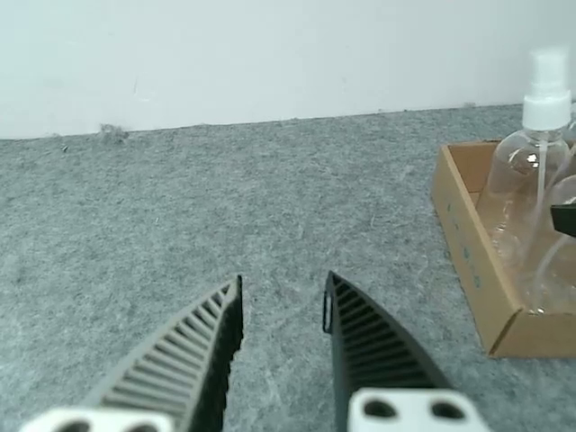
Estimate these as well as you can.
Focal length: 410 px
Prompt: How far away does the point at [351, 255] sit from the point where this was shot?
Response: 30.8cm

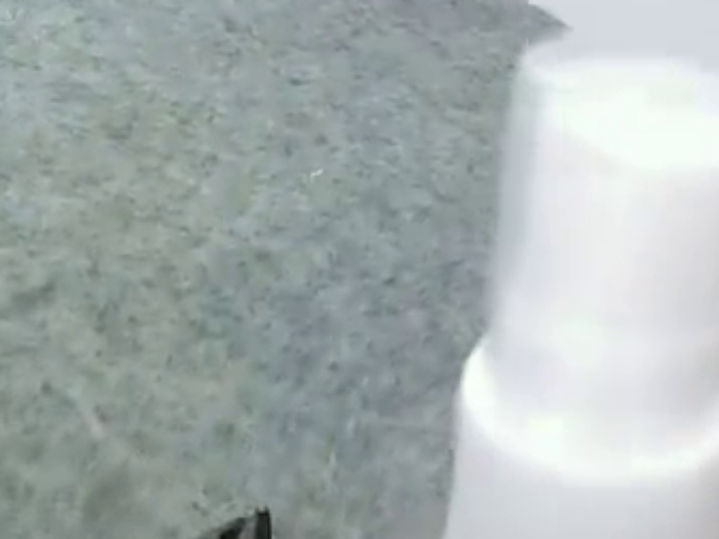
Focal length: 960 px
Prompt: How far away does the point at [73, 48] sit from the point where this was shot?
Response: 31.1cm

